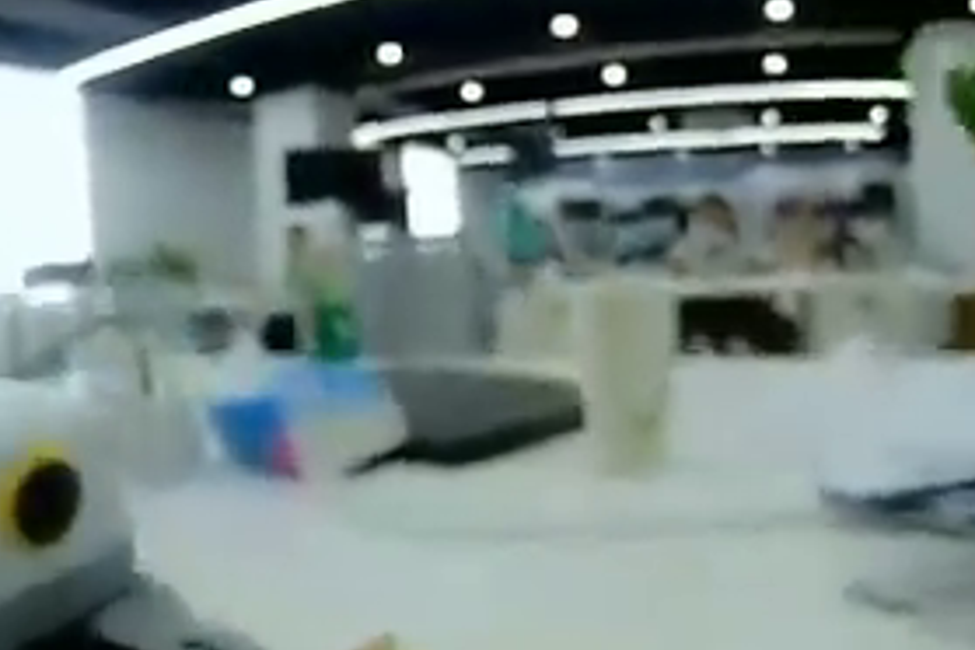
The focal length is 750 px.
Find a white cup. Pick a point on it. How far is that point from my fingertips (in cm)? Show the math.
Where the fingertips would meet: pixel (536, 627), depth ≈ 12.8 cm
White cup: pixel (623, 316), depth ≈ 48.2 cm
Forward = object depth − fingertip depth = 48.2 − 12.8 = 35.4 cm
Right of the fingertips ≈ 8.6 cm
Down from the fingertips ≈ -6.0 cm
Straight-line distance = √(forward² + right² + down²) = √(35.4² + 8.6² + (-6.0)²) = 36.9 cm
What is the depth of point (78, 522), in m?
0.17
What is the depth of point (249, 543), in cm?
39.4
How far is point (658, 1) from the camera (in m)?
4.98
